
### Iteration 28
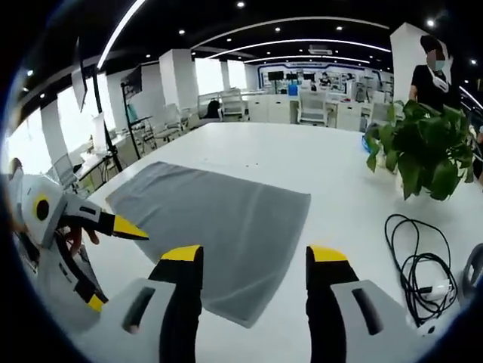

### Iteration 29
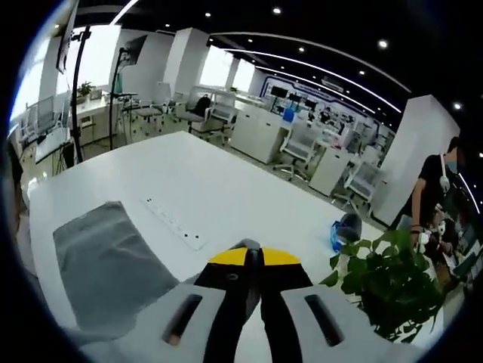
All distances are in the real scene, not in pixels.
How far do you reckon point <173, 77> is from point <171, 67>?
About 37.1 centimeters
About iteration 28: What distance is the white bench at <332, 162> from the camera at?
About 52.9 centimeters
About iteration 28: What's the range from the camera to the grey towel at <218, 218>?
About 37.0 centimeters
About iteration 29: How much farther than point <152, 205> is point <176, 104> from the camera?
About 265.6 centimeters
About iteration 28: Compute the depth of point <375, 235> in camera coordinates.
About 25.1 centimeters
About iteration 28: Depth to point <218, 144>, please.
About 81.7 centimeters
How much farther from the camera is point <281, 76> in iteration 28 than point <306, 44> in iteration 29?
197.1 centimeters
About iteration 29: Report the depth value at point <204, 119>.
About 261.9 centimeters
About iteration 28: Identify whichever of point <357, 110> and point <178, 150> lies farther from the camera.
Point <357, 110>
